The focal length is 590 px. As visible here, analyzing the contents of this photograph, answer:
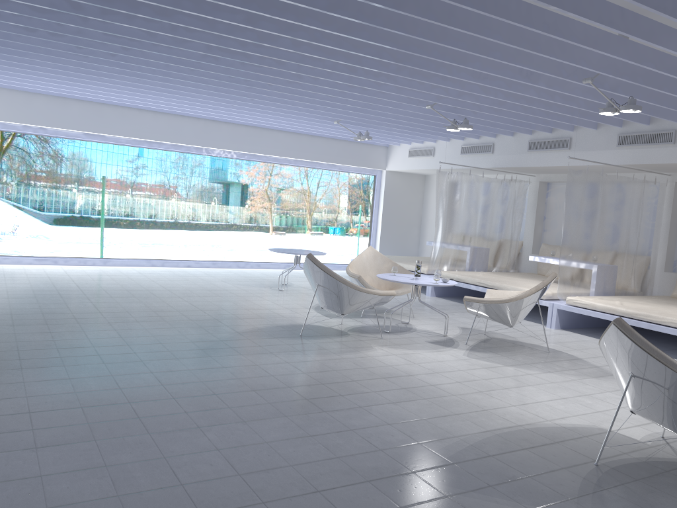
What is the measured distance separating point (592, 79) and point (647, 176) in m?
3.66

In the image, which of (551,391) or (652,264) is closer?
(551,391)

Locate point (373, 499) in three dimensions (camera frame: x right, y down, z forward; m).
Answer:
(0.14, 1.01, 2.43)

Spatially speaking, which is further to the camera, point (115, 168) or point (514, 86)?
point (115, 168)

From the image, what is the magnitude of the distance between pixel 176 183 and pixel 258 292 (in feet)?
14.5

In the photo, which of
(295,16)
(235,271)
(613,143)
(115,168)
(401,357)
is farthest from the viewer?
(115,168)

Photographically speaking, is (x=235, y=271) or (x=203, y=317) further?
(x=235, y=271)

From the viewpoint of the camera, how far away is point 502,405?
3.79 m

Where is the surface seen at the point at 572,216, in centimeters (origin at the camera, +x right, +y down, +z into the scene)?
(269, -43, 676)

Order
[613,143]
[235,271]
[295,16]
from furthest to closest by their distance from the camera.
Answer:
[235,271], [613,143], [295,16]

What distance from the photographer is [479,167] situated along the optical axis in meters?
8.92

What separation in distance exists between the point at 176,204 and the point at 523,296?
772 centimetres

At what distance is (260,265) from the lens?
10.5 metres

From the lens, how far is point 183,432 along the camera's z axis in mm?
2952

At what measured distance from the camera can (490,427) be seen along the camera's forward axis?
3.38 m

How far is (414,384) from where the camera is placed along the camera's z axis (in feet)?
13.5

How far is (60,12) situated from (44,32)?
702 millimetres

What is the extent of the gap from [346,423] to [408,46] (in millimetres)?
2955

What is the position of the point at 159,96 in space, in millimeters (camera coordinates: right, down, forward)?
(-2368, -2080, 7734)

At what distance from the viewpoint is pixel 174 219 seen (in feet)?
36.8

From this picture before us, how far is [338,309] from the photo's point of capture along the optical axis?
5.39m

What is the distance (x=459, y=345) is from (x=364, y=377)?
1.61 meters

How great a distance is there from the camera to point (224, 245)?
11786mm
